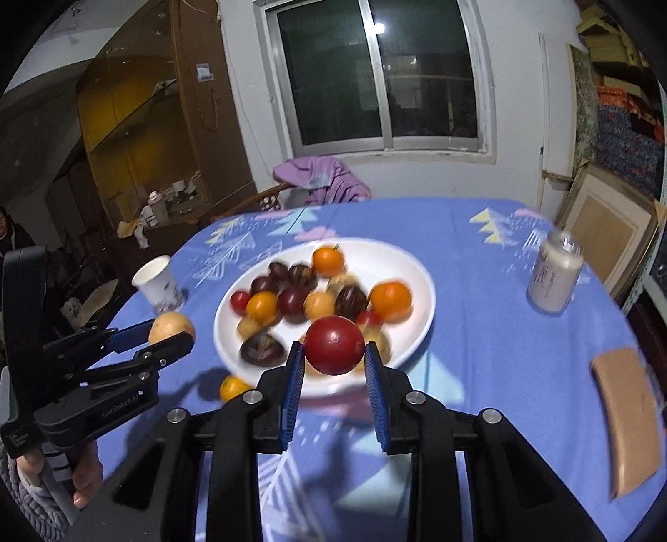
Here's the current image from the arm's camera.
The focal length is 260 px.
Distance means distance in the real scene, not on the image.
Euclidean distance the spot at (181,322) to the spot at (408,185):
1315 mm
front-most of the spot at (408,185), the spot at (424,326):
The spot at (424,326)
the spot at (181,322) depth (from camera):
183 mm
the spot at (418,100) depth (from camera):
1056 mm
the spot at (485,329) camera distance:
250 mm
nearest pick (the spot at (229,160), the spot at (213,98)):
The spot at (213,98)
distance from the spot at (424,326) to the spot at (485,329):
87 mm
